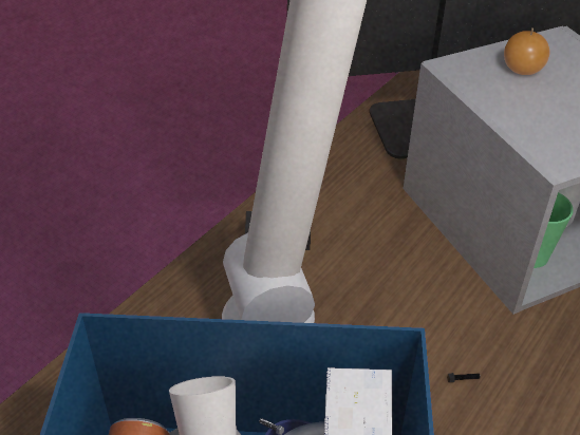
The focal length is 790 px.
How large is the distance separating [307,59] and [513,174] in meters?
0.395

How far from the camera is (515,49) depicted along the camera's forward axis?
1.154m

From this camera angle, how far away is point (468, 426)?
1.029 meters

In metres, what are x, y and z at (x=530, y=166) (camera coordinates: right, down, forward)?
(0.315, -0.067, 1.030)

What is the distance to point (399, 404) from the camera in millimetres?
961

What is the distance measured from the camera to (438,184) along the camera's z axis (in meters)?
1.261

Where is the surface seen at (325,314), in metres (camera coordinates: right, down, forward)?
(0.053, 0.143, 1.167)

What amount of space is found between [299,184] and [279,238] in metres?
0.086

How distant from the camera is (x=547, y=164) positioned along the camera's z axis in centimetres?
103.1

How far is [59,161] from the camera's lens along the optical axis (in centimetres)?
276.9

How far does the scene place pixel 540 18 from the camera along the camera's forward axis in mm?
1383

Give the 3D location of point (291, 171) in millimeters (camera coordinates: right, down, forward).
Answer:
(1, -52, 908)

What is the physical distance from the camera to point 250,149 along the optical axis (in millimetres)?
2830

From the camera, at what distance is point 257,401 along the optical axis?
0.971 m
